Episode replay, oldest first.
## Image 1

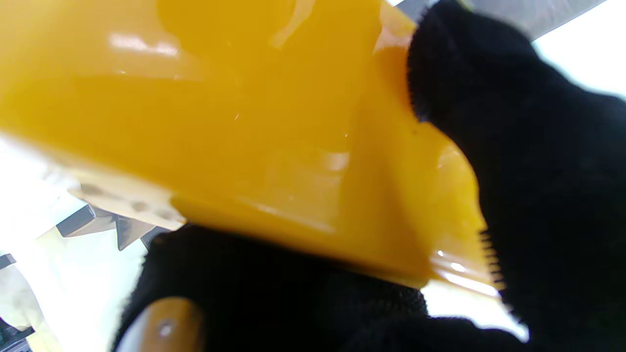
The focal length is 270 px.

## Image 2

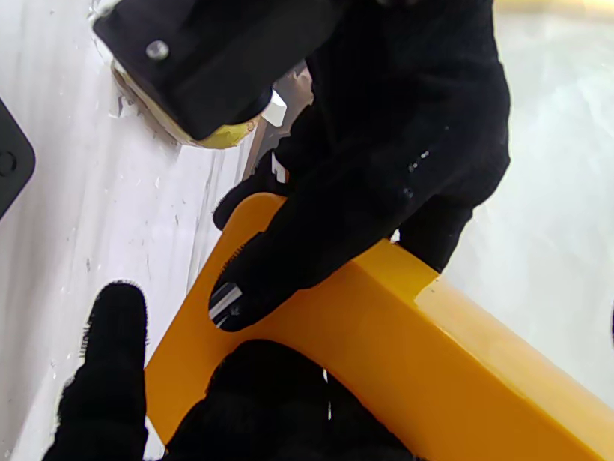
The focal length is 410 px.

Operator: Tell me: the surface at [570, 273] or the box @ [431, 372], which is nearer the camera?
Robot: the box @ [431, 372]
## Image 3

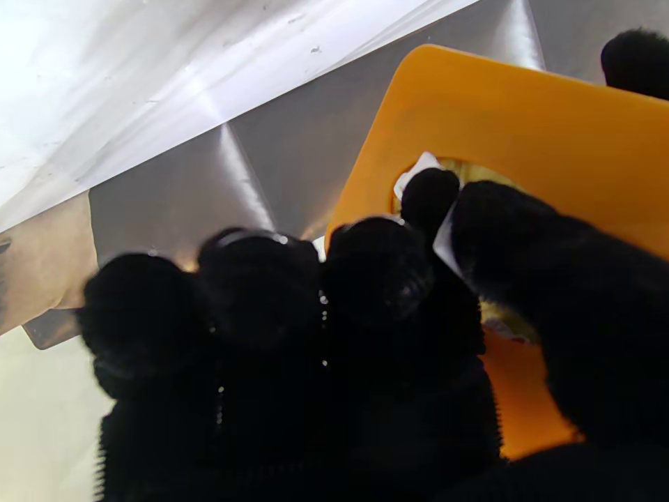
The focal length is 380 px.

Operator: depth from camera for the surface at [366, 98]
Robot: 473 millimeters
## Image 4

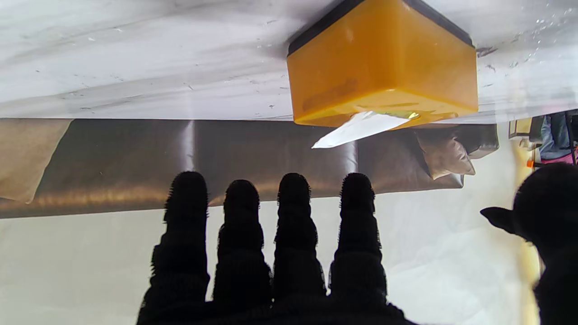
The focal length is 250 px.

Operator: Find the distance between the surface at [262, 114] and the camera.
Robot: 497 millimeters
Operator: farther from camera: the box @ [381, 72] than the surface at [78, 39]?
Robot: nope
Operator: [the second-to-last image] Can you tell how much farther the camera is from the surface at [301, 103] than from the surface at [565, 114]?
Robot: 392 millimeters
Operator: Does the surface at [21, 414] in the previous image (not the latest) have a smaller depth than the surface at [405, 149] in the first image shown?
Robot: nope
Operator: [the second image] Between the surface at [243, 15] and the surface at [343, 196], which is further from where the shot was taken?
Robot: the surface at [343, 196]
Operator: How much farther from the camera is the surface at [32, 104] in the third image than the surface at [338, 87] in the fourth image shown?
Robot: 33 millimeters
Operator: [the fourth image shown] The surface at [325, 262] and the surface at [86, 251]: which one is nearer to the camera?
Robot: the surface at [86, 251]
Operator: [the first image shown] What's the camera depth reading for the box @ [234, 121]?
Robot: 63 millimeters
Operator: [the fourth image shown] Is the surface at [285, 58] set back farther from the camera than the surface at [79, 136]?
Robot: nope
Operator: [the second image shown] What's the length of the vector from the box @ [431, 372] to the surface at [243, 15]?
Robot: 88 millimeters
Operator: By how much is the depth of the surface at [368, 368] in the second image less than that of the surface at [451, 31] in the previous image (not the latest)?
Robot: 353 millimeters
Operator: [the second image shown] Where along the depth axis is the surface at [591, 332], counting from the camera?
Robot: 573 millimeters
